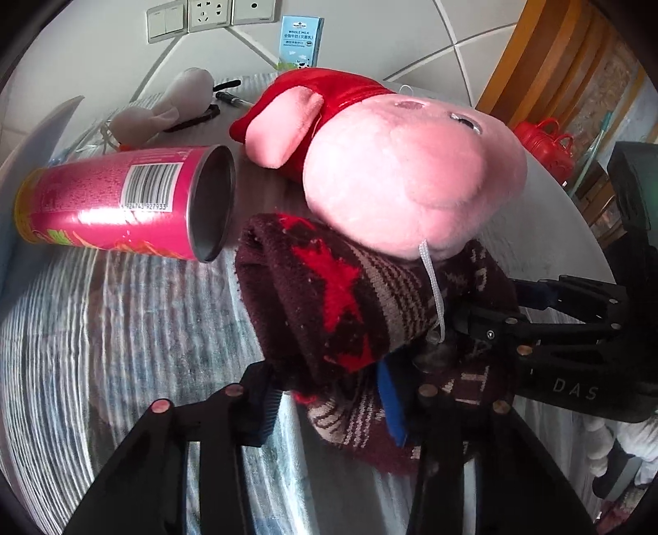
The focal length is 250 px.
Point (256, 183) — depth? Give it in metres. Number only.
0.182

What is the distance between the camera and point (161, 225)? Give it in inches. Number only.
3.9

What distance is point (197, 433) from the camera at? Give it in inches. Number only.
2.4

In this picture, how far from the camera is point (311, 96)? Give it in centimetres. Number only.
10.9

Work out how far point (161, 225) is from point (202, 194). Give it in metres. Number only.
0.025

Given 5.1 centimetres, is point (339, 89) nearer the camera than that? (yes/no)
No.

